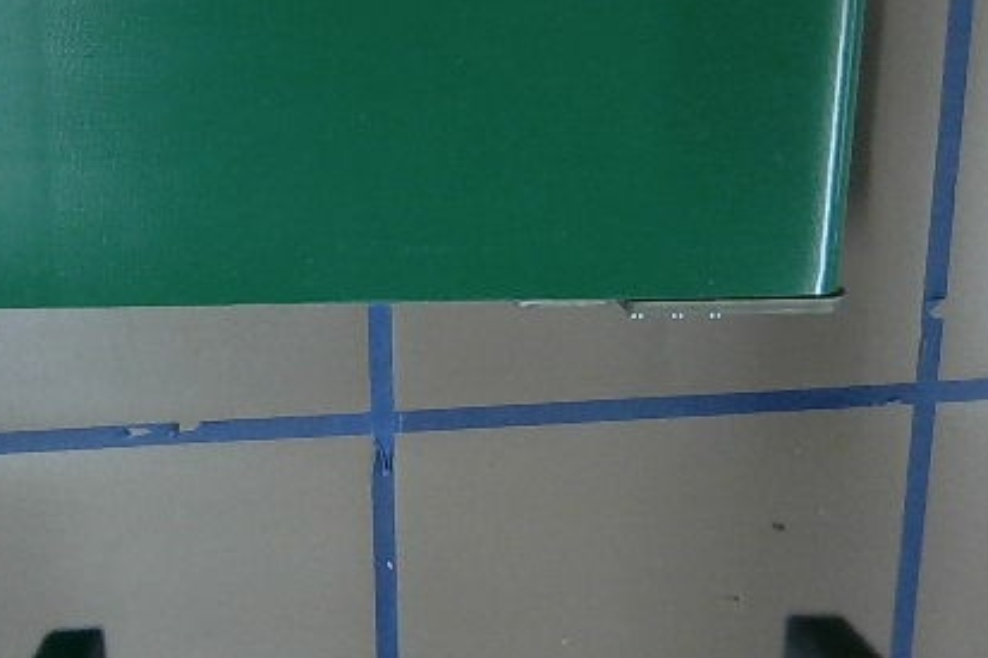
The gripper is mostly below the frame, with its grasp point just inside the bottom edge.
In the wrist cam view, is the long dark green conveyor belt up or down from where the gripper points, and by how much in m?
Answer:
up: 0.089
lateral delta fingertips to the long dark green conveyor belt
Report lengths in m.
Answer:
left: 0.061
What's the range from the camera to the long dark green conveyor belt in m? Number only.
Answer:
0.375
